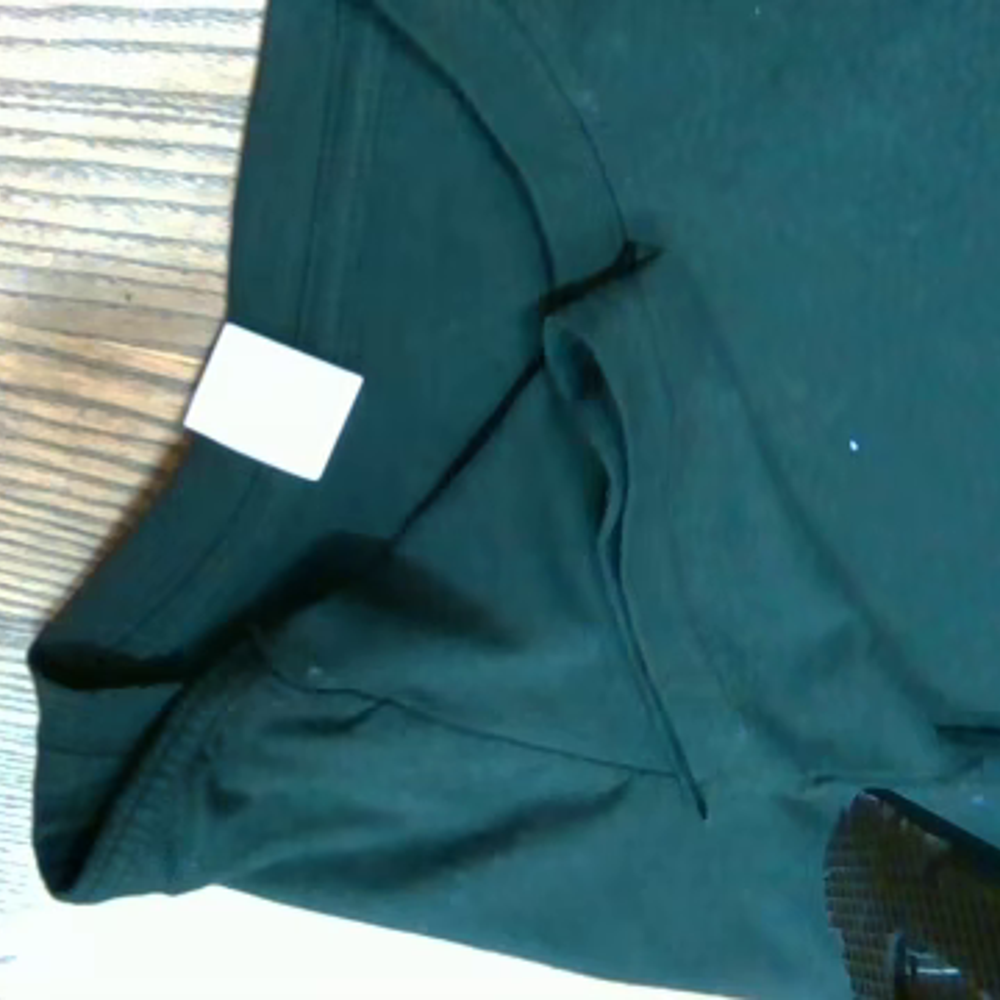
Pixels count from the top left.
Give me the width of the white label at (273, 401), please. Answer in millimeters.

roughly 35mm

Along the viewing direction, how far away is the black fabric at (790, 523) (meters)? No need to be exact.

roughly 0.24m

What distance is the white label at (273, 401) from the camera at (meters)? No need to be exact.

roughly 0.22m

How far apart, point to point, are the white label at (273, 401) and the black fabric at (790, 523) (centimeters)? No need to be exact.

roughly 14cm

